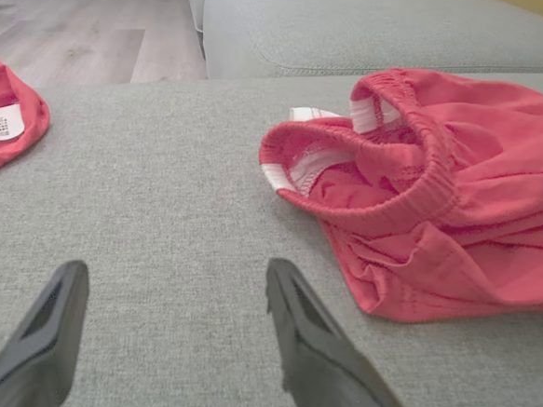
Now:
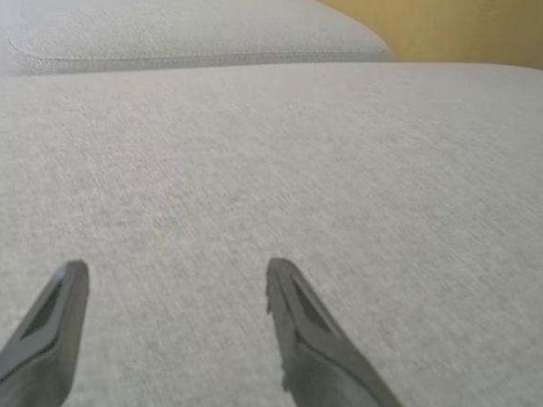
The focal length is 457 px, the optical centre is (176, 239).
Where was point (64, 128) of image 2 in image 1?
[344, 104]
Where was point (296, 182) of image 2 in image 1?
hidden
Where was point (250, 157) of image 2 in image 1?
hidden
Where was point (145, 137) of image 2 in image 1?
hidden
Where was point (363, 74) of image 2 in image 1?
out of view
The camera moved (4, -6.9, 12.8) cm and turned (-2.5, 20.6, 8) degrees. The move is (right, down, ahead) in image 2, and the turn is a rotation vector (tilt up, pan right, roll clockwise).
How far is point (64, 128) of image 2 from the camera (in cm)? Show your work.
Match in image 1: (344, 104)
Lens distortion: small
Without the rotation = (344, 104) rotated by (2.5, -20.6, -8) degrees = (154, 80)
Parallax in x = 154 - 64 = 90 px
Pixels from centre = 154 - 176 = -22 px
Depth = (focal length * move right - pixels from centre * move ahead) / parallax = (457 * 4 - (-22) * 12.8) / 90 = (1828 - (-281.6)) / 90 = 2109.6 / 90 = 23.4 cm
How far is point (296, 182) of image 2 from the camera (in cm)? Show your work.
Match in image 1: hidden, so can't triangulate
Estimated depth ~ 20.6 cm
